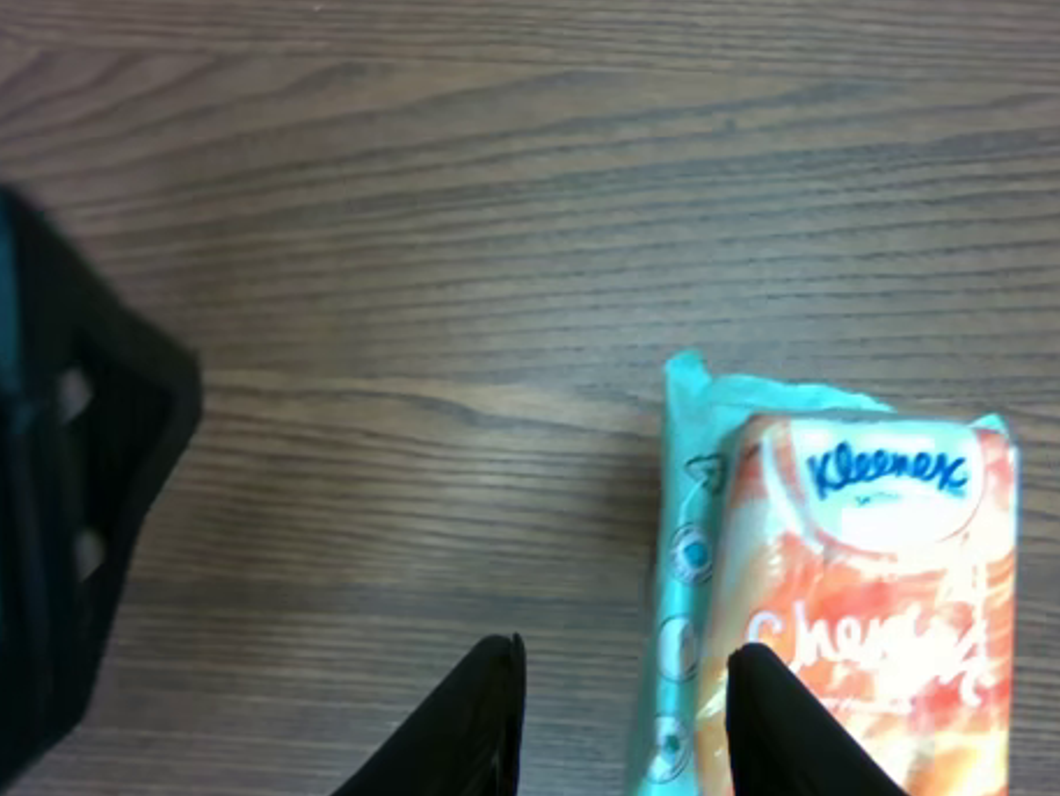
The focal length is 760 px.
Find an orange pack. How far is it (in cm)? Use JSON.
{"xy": [873, 502], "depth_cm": 13.7}
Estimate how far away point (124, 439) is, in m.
0.126
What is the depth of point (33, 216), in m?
0.083
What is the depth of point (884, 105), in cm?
28.1
